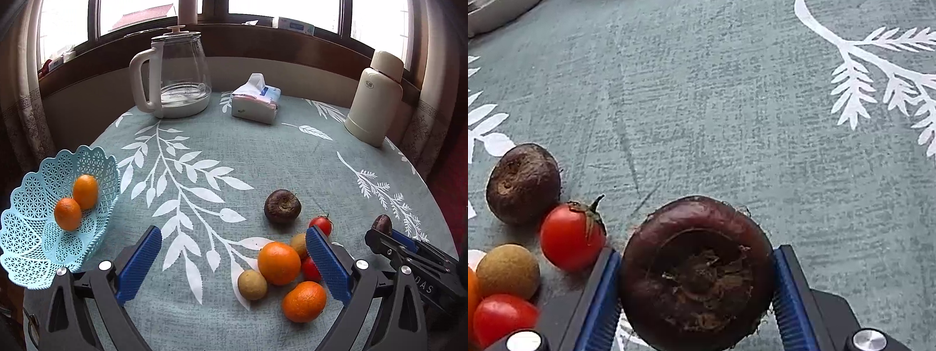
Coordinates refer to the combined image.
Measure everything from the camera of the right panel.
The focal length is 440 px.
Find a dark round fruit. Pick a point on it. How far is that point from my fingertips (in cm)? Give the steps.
Where the fingertips would meet: pixel (701, 267), depth ≈ 12.9 cm
Dark round fruit: pixel (697, 275), depth ≈ 10.6 cm
Forward = object depth - fingertip depth = 10.6 - 12.9 = -2.3 cm
Right of the fingertips ≈ -0.1 cm
Down from the fingertips ≈ -0.4 cm
Distance = √(forward² + right² + down²) = √((-2.3)² + (-0.1)² + (-0.4)²) = 2.3 cm
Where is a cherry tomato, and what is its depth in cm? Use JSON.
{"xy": [573, 236], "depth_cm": 16.7}
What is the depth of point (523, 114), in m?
0.275
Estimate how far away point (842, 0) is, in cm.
23.6
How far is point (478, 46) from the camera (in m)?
0.403
